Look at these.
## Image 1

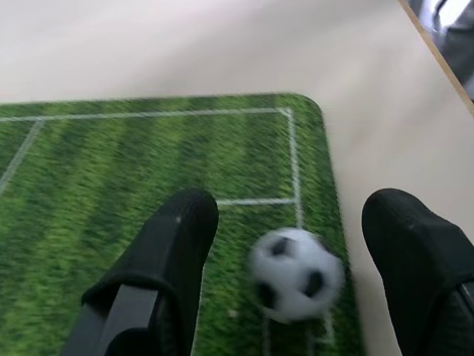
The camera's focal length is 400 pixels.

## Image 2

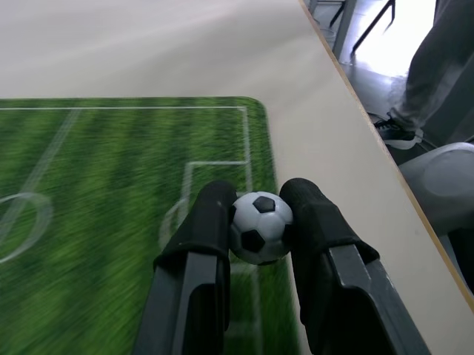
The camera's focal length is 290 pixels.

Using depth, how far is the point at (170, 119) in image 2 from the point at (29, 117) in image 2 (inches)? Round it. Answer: ~4 in
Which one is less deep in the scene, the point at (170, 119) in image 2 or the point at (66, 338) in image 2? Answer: the point at (66, 338) in image 2
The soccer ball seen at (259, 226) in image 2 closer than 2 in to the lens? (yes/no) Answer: no
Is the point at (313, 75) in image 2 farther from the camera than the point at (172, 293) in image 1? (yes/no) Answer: yes
